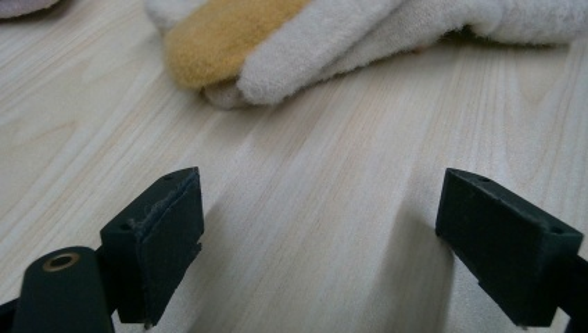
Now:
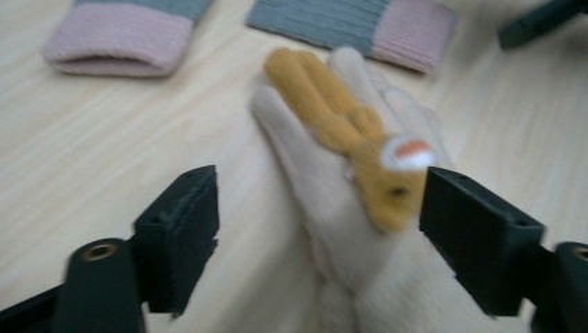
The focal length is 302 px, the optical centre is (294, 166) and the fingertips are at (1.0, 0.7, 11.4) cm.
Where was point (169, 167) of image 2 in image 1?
[57, 117]
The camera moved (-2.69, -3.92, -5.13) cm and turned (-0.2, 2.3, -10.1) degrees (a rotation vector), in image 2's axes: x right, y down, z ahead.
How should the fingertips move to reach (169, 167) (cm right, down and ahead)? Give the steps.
In image 1: (57, 117)
Lens distortion: small
With the camera's turn undone = (57, 117) rotated by (0.2, -2.3, 10.1) degrees = (50, 71)
Disparity in x = 50 - 169 = -119 px
Pixels from centre = 50 - 294 = -244 px
Depth = (focal length * move right - pixels from centre * move ahead) / disparity = (302 * (-2.69) - (-244) * (-5.13)) / (-119) = (-812.38 - 1251.72) / (-119) = -2064.1 / (-119) = 17.3 cm
Right of the camera = (x - centre x) * depth / focal length = (169 - 294) * 17.3 / 302 = -7.2 cm
Down from the camera = (y - centre y) * depth / focal length = (167 - 166) * 17.3 / 302 = 0.1 cm
From the fingertips = (right, down, depth) - fingertips = (-7.2, 0.1, 17.3) - (1.0, 0.7, 11.4) = (-8.2, -0.6, 5.9) cm
Is that point where the fingertips would close? no
